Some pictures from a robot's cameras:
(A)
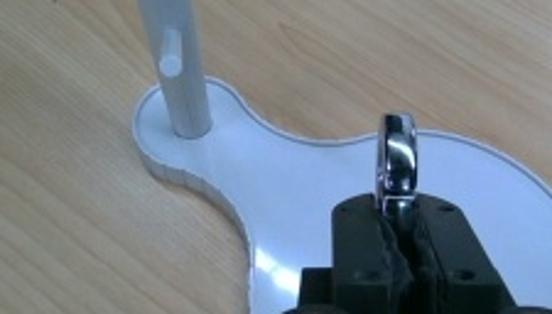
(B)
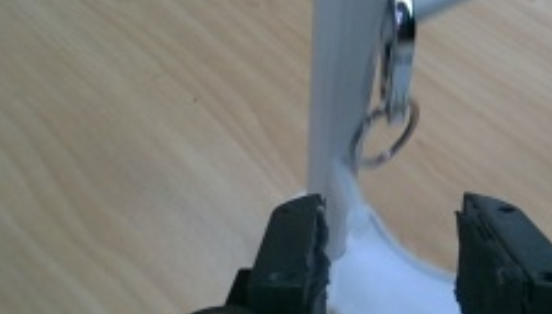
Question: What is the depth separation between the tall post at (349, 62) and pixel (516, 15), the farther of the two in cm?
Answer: Depth difference is 21.8 centimetres.

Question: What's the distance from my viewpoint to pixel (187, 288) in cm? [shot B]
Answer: It's 25.2 centimetres away.

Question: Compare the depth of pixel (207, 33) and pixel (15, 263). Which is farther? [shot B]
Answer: Pixel (207, 33) sits farther back.

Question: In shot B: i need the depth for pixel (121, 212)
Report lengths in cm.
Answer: The depth is 28.0 centimetres.

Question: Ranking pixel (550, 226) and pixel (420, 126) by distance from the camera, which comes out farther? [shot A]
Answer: I think pixel (420, 126).

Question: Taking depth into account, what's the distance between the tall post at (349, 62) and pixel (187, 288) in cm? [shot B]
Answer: ~14.6 centimetres

